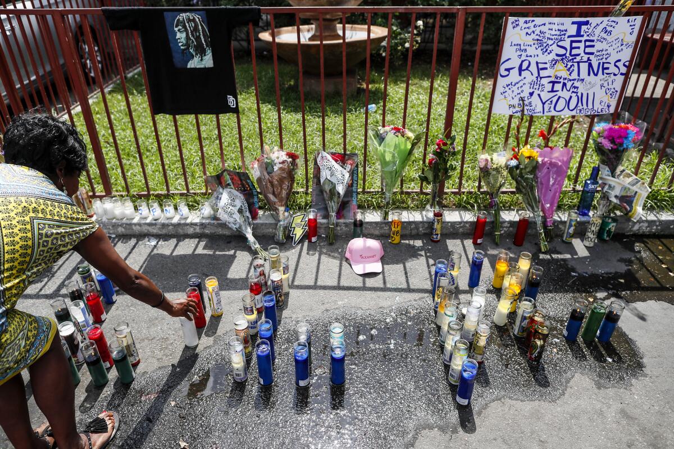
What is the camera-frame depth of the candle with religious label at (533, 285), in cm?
343.8
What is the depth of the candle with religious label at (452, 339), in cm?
289.8
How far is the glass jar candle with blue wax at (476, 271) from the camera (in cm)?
360.5
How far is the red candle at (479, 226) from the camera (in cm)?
422.7
